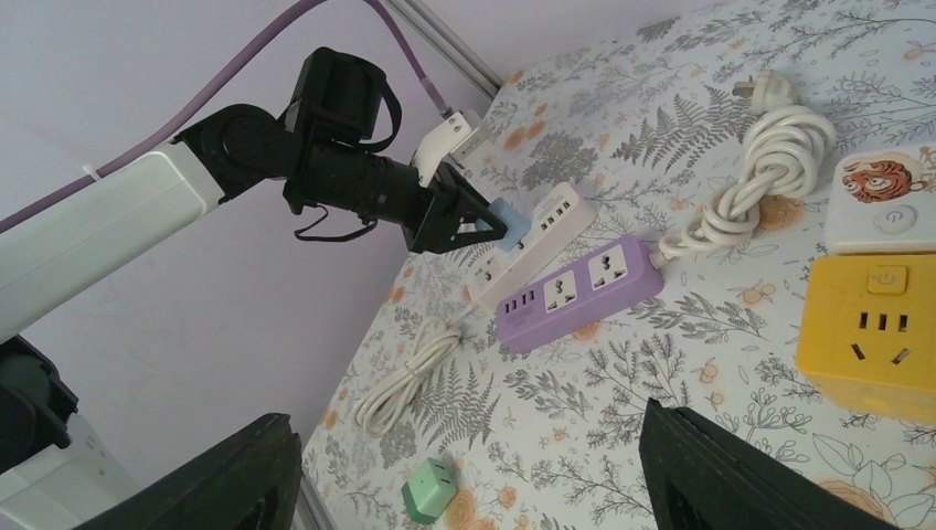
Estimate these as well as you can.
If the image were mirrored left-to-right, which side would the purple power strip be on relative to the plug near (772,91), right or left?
Right
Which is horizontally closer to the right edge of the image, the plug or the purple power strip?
The plug
